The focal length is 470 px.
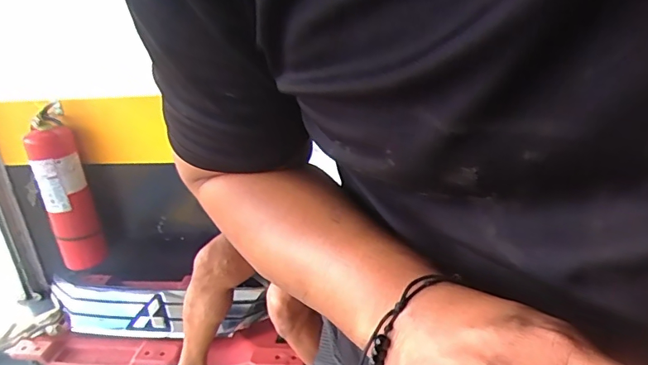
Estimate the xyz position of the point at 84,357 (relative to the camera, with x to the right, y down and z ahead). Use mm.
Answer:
(-775, 567, 1526)

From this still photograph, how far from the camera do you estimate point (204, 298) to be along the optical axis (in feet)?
4.235

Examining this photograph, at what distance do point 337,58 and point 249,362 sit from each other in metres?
1.367

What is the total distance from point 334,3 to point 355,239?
0.140 m

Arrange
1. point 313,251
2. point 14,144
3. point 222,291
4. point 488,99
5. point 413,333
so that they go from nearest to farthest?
point 488,99 < point 413,333 < point 313,251 < point 222,291 < point 14,144

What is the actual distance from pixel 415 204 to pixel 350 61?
0.098 metres

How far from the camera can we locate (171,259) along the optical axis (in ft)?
6.220

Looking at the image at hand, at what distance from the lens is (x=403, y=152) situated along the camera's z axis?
22.3 centimetres

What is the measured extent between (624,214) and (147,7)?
0.254 meters

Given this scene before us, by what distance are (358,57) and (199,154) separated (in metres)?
0.179

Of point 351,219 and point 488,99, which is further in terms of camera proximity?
point 351,219

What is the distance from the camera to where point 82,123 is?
62.13 inches

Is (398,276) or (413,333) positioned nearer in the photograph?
(413,333)

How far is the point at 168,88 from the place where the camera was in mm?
308

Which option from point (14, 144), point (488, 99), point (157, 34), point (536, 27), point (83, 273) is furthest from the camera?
point (83, 273)

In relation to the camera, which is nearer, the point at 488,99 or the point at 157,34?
the point at 488,99

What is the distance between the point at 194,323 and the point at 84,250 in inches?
22.04

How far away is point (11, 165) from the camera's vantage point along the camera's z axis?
5.201 feet

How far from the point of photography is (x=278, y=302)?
109.6cm

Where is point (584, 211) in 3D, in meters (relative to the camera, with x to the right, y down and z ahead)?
(0.125, 0.014, 0.228)

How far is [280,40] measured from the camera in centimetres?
21.9

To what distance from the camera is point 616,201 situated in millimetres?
221

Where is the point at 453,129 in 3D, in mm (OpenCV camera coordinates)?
(55, -23, 204)
